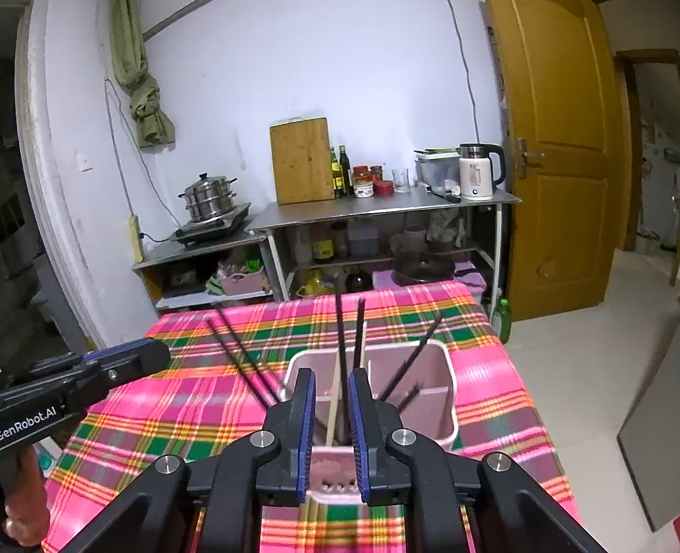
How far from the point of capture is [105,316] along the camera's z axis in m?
1.124

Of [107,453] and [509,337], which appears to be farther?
[509,337]

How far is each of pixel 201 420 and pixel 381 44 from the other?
176.5 centimetres

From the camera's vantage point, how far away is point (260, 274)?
1.363 m

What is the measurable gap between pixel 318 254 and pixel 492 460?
5.239ft

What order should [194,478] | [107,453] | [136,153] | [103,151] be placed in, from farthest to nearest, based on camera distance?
[136,153], [103,151], [107,453], [194,478]

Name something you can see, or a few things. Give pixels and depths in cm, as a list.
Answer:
- plaid-covered table (492, 381): 38.2 cm
- pink utensil holder (436, 396): 25.0 cm

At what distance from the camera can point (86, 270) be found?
3.349 ft

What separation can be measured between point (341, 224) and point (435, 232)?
49.4 cm

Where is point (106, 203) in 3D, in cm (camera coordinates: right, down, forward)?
(-109.1, -37.3, 112.5)

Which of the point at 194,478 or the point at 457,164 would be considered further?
the point at 457,164

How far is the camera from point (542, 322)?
148.8cm

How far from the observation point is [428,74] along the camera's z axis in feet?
4.429

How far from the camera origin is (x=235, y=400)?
42.7 centimetres

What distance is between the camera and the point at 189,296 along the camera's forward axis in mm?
1453

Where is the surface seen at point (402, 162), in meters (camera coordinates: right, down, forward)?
(0.337, -0.614, 1.563)

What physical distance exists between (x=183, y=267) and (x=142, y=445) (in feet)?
4.327

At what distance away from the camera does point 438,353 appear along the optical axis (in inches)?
10.97
